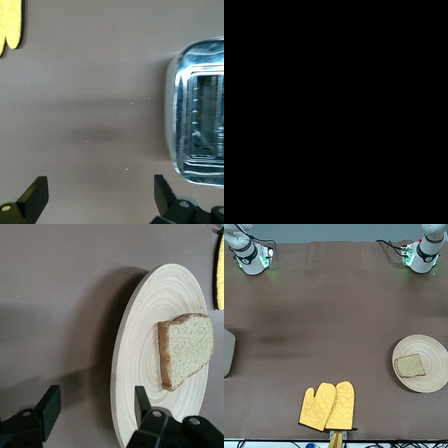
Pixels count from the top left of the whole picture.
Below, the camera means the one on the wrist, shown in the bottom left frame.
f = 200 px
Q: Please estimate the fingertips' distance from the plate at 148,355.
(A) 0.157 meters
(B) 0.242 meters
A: A
